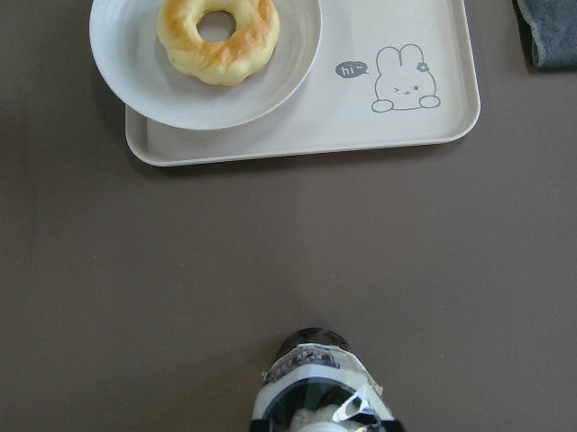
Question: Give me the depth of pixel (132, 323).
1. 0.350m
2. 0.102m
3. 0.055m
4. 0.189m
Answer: 1. 0.350m

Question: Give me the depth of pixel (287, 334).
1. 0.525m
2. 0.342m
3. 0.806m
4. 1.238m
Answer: 2. 0.342m

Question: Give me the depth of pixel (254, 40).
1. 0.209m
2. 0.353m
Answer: 2. 0.353m

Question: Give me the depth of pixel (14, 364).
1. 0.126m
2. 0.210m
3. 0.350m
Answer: 3. 0.350m

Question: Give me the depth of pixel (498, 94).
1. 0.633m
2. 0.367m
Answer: 2. 0.367m

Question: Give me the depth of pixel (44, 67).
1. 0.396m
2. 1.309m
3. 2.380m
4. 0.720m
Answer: 1. 0.396m

